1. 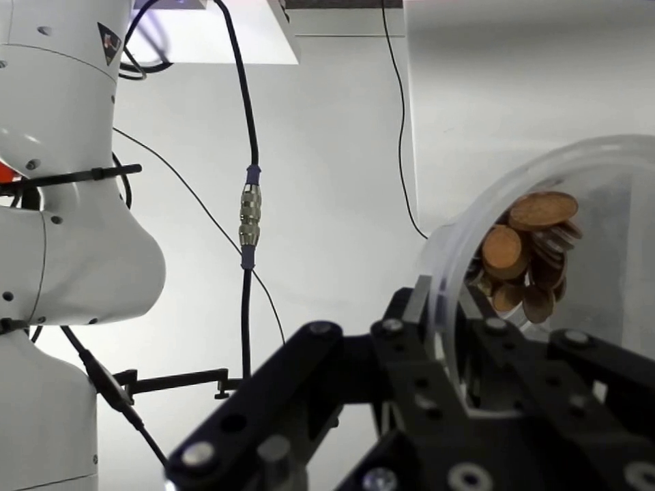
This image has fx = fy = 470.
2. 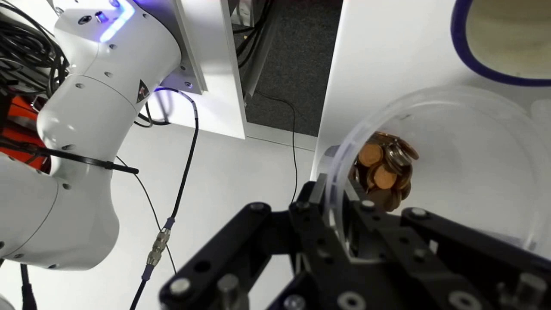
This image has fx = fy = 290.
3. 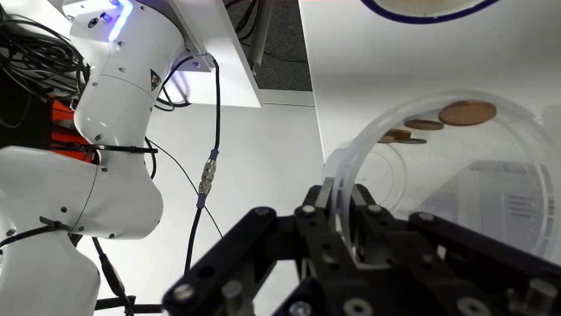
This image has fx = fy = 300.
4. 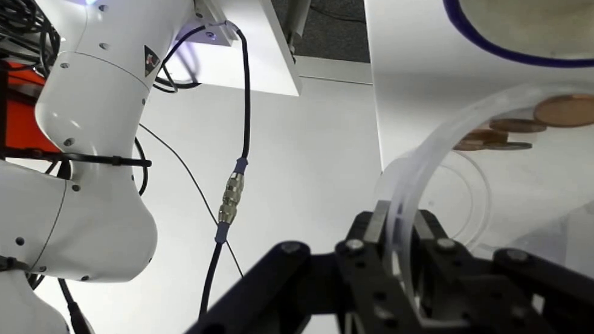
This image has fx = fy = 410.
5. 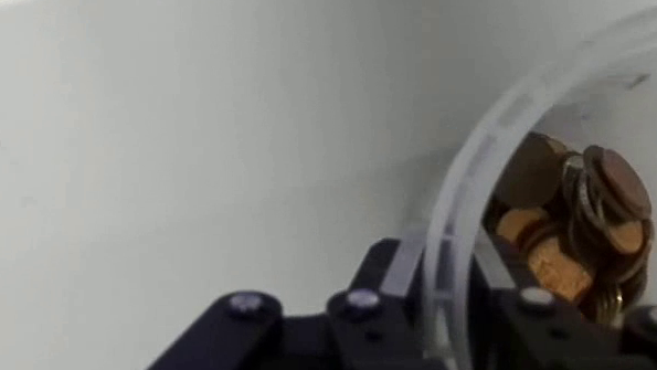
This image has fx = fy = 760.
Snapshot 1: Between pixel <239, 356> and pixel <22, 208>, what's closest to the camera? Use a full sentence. The nearer to the camera, of pixel <239, 356> and pixel <22, 208>, is pixel <22, 208>.
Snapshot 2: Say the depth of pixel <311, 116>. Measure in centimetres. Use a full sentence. The estimated depth of pixel <311, 116> from the camera is 194.6 cm.
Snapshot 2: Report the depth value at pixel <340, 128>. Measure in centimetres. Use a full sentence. The distance between the camera and pixel <340, 128> comes out to 37.6 cm.
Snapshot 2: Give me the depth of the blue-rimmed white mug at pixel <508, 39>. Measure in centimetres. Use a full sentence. Relative to the camera, the blue-rimmed white mug at pixel <508, 39> sits at a depth of 16.5 cm.
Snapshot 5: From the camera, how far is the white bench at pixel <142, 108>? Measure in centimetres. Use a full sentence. The photo places the white bench at pixel <142, 108> at a depth of 26.8 cm.
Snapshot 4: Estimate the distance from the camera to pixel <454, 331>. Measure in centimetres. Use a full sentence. Seen from the camera, pixel <454, 331> lies at a depth of 9.0 cm.
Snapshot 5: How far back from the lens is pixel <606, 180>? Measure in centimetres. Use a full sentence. From where the picture was taken, pixel <606, 180> is about 21.2 cm away.
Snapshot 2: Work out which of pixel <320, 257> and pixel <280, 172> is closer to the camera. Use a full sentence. Looking at pixel <320, 257> and pixel <280, 172>, the camera sits closer to pixel <320, 257>.
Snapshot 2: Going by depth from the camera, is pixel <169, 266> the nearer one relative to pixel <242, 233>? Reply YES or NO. NO
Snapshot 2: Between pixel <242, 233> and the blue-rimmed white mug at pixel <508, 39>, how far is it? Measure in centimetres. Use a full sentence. A string stretched from the blue-rimmed white mug at pixel <508, 39> to pixel <242, 233> would measure 18.0 cm.
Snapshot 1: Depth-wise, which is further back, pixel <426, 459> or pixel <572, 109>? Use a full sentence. Ranking pixel <426, 459> and pixel <572, 109> by depth, the farther comes out as pixel <572, 109>.
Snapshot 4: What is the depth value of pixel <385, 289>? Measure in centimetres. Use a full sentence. The scene depth at pixel <385, 289> is 9.9 cm.
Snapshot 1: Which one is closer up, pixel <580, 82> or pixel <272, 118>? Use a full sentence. Out of pixel <580, 82> and pixel <272, 118>, closest to the camera is pixel <580, 82>.
